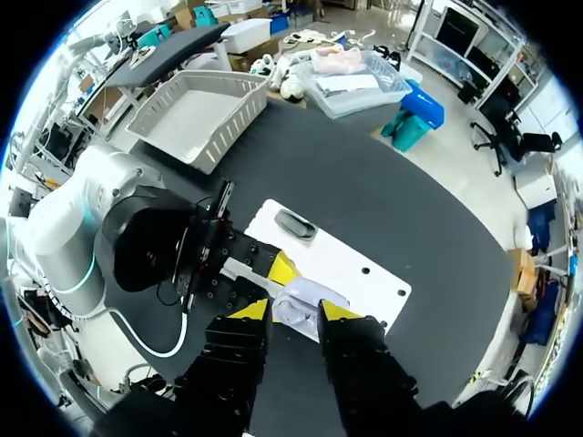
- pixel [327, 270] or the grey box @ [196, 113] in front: pixel [327, 270]
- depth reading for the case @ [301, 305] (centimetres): 12.7
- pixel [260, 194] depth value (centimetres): 33.4
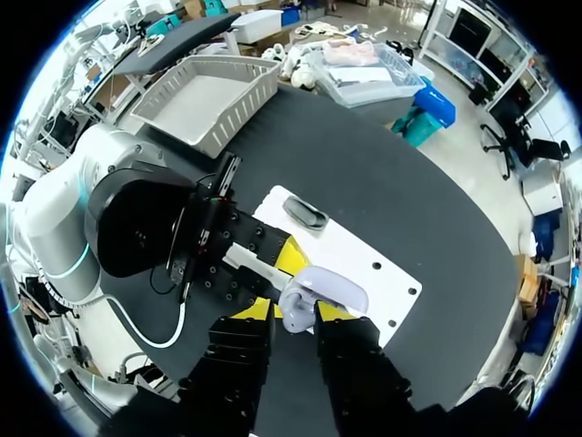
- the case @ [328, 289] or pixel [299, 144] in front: case @ [328, 289]
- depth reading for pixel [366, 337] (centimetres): 7.4
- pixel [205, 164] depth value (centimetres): 32.8
